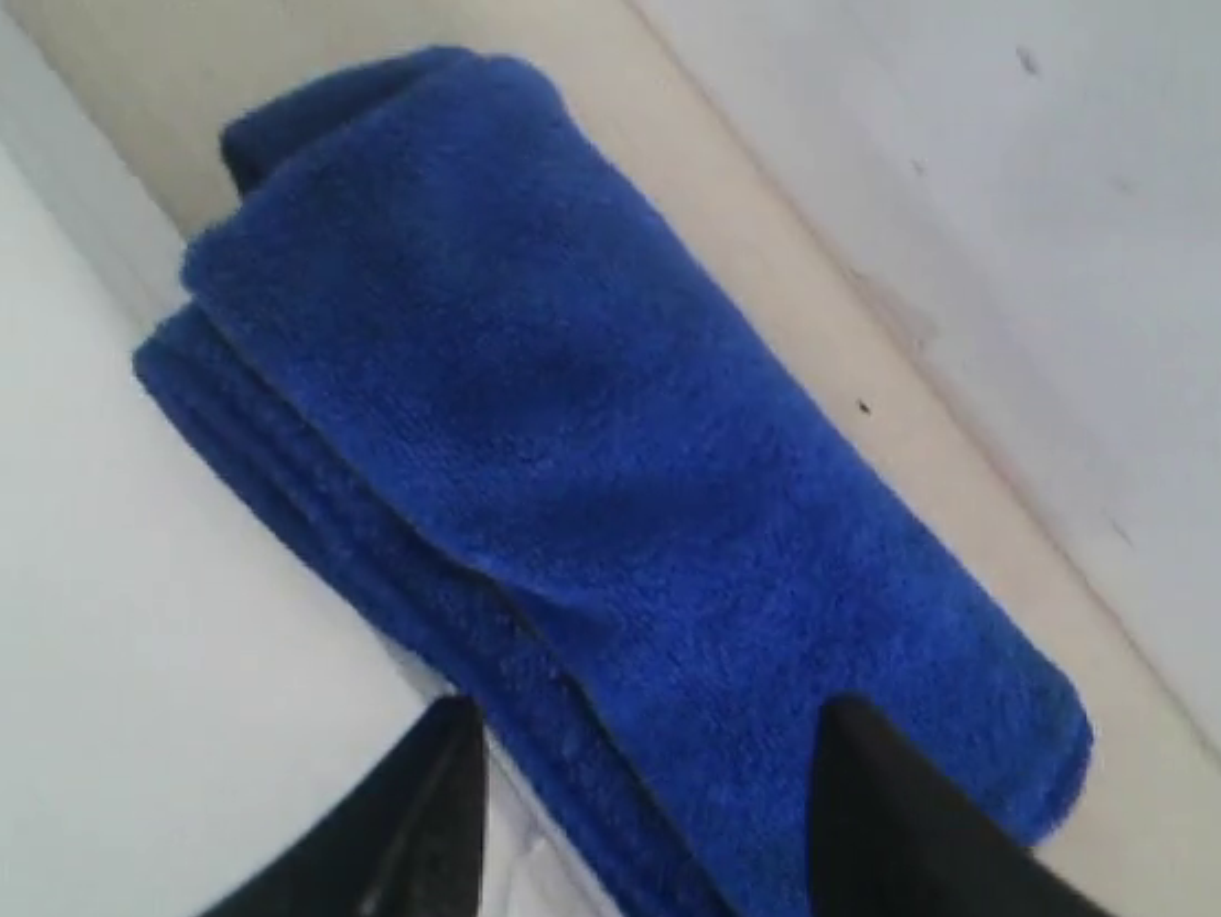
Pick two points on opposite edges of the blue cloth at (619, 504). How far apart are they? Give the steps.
Actual size ≈ 7.0 cm
Endpoints: (440, 666), (777, 363)
Size in pixels = sqrt((777 - 440)^2 + (666 - 363)^2) = 453 px
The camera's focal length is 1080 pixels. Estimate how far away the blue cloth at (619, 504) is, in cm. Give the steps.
Distance from the camera = focal length * actual size / size in pixels = 1080 * 7.0 / 453 = 16.7 cm
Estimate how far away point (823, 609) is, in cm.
15.6
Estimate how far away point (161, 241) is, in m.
0.189
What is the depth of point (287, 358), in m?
0.157
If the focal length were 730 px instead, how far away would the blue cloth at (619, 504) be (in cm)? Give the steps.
Distance from the camera = focal length * actual size / size in pixels = 730 * 7.0 / 453 = 11.3 cm
